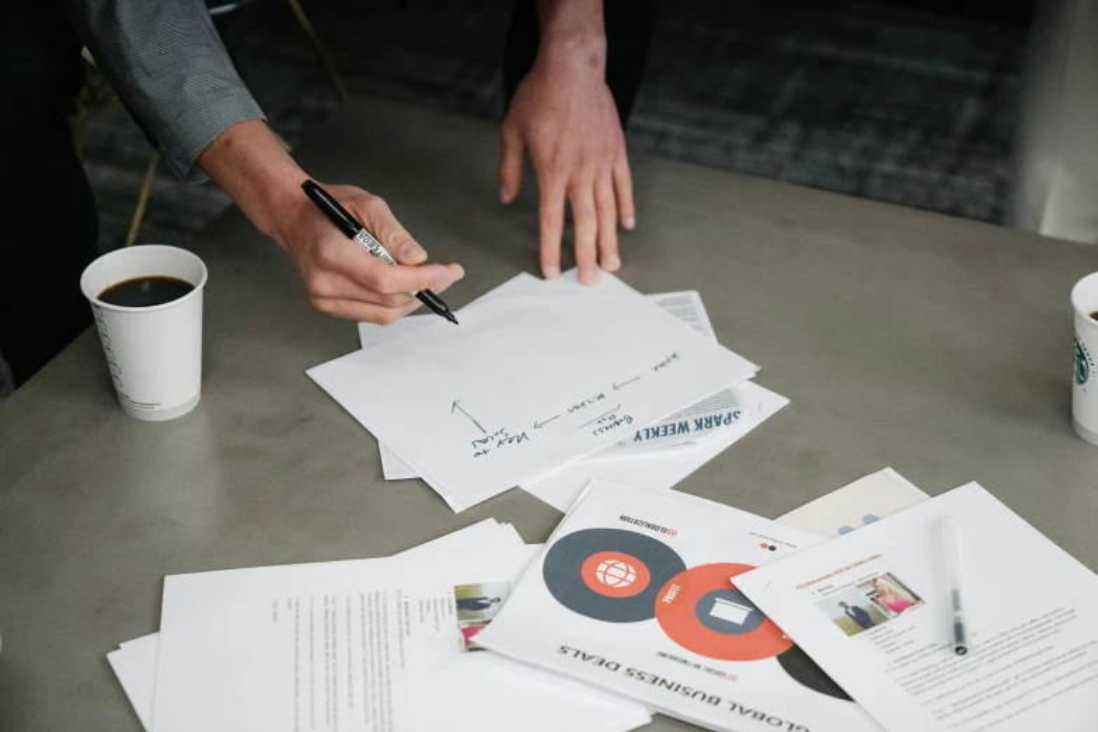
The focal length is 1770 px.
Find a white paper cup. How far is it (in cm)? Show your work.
Position in the image: (150, 331)
Opposite edges: (136, 247), (164, 418)
Apparent span = sqrt((164 - 136)^2 + (418 - 247)^2) = 173 px
Real span: about 11.0 cm
Distance from the camera = focal length * real span / apparent span = 1770 * 11.0 / 173 = 112.5 cm
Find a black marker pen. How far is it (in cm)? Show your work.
Position in the image: (368, 241)
Opposite edges: (303, 183), (456, 324)
Apparent span = sqrt((456 - 303)^2 + (324 - 183)^2) = 208 px
Real span: about 13.8 cm
Distance from the camera = focal length * real span / apparent span = 1770 * 13.8 / 208 = 117.4 cm
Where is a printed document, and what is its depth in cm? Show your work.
Position in the image: (359, 652)
Opposite edges: (161, 640), (641, 707)
Apparent span = sqrt((641 - 161)^2 + (707 - 640)^2) = 485 px
Real span: about 26.9 cm
Distance from the camera = focal length * real span / apparent span = 1770 * 26.9 / 485 = 98.2 cm
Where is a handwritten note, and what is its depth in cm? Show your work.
Position in the image: (536, 384)
Opposite edges: (338, 401), (750, 363)
Apparent span = sqrt((750 - 338)^2 + (401 - 363)^2) = 414 px
Real span: about 27.9 cm
Distance from the camera = focal length * real span / apparent span = 1770 * 27.9 / 414 = 119.3 cm
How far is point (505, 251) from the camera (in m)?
1.34
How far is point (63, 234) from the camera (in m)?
1.58
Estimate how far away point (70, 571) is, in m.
1.04
